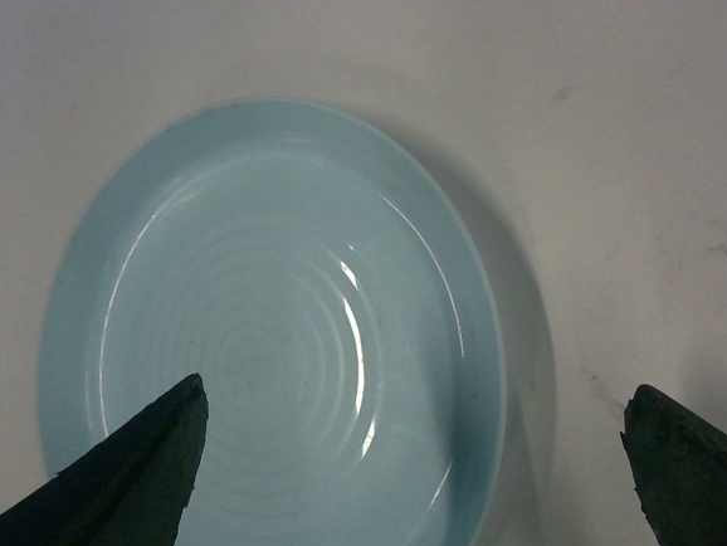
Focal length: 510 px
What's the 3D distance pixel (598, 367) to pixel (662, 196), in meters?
Approximately 0.049 meters.

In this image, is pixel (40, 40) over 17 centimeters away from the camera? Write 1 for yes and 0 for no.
1

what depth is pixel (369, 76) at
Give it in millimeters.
Approximately 174 millimeters.

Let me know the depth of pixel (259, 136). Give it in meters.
Approximately 0.182 meters.

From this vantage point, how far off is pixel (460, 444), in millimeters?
Approximately 143 millimeters.

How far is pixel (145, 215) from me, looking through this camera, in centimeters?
Approximately 20.5 centimeters.

